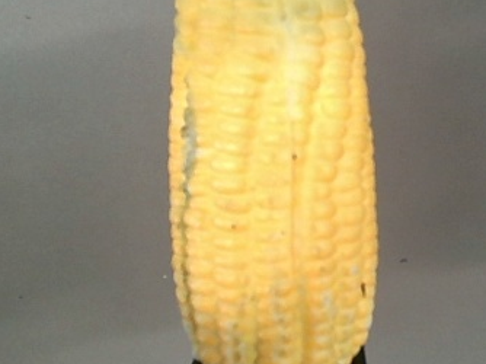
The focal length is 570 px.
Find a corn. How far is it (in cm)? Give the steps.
Location: (269, 133)
Endpoints: (173, 240), (376, 231)
Span in pixels = √((376 − 173)² + (240 − 231)²) = 203 px
Real span ≈ 4.5 cm
Depth = focal length × real span / span in pixels = 570 × 4.5 / 203 = 12.6 cm
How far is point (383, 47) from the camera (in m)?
0.271
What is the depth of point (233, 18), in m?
0.113
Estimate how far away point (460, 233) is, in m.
0.316
